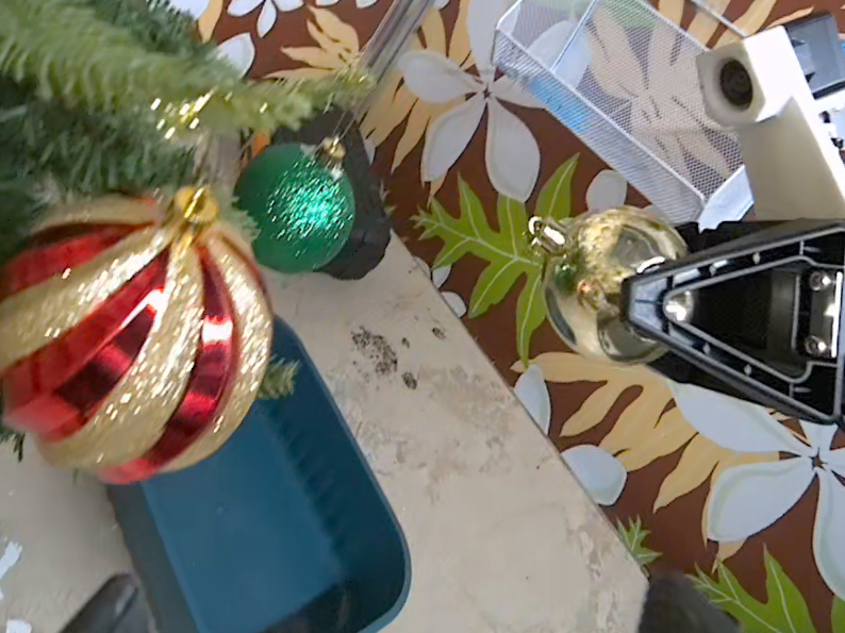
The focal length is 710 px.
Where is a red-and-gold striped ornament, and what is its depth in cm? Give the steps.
Location: (129, 334)
Endpoints: (89, 200), (162, 472)
Span in the image = √((162 - 89)² + (472 - 200)²) = 282 px
True span ≈ 7.0 cm
Depth = focal length · true span / span in the image = 710 · 7.0 / 282 = 17.6 cm
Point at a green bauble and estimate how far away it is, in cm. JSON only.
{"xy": [292, 192], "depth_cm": 31.7}
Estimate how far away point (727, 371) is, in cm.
24.5
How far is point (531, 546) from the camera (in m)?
0.658
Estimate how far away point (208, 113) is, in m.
0.160
